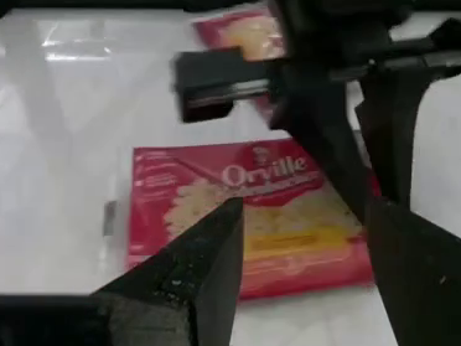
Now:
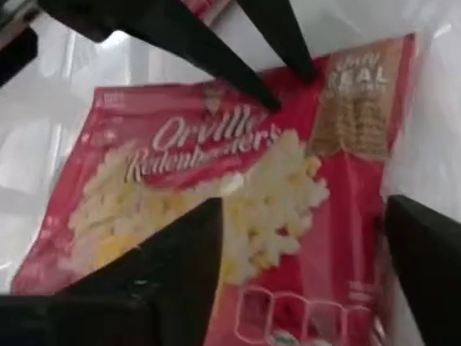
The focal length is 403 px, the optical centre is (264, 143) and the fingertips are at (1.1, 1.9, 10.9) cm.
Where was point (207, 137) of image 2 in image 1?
[270, 175]
